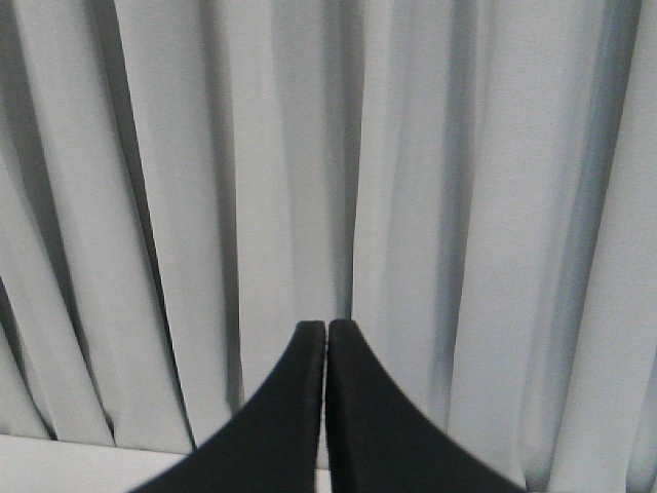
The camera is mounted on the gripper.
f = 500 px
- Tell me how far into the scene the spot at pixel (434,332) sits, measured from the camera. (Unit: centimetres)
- 56.2 cm.
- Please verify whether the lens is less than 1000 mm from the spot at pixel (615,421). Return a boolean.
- True
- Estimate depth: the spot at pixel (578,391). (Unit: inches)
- 21.4 in.
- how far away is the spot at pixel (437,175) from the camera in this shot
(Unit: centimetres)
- 49.1 cm.
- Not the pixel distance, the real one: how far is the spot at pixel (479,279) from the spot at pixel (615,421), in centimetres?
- 22.3 cm.
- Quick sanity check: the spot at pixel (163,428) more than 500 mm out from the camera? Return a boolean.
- True
